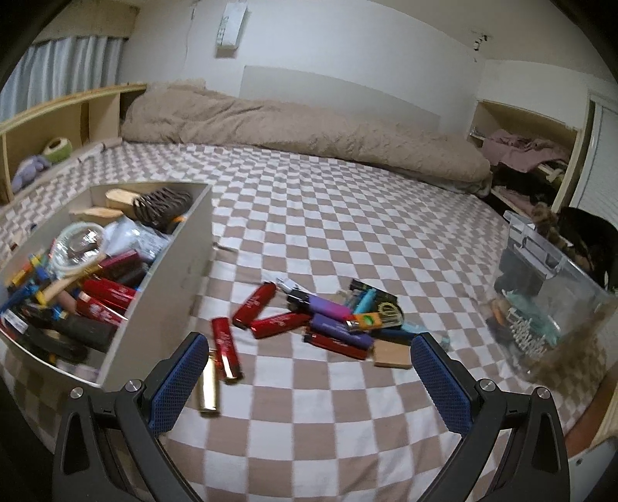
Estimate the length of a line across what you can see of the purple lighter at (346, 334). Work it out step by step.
True span: about 7.9 cm
Edge pixels: (311, 320), (372, 344)
Apparent span = sqrt((372 - 311)^2 + (344 - 320)^2) = 66 px
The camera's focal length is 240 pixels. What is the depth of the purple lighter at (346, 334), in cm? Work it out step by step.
Distance from the camera = focal length * true span / apparent span = 240 * 7.9 / 66 = 28.7 cm
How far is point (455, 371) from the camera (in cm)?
7.2
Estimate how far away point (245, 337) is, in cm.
26.1
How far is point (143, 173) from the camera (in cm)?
57.2
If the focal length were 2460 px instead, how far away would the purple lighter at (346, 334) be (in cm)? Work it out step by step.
Distance from the camera = focal length * true span / apparent span = 2460 * 7.9 / 66 = 294.5 cm
